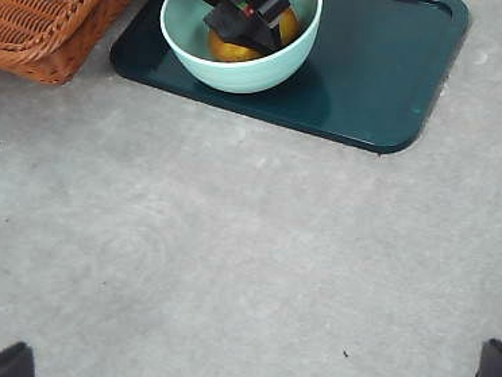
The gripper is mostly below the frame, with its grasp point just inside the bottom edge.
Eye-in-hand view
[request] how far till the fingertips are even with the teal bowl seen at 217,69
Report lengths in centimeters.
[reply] Around 32.7 cm forward.
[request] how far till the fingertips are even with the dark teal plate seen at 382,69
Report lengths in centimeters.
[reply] Around 37.4 cm forward.
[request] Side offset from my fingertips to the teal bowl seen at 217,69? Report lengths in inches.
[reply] Roughly 1.1 in to the left for the teal bowl seen at 217,69.
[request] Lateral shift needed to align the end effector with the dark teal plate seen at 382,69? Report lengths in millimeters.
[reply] Just about 97 mm to the right.
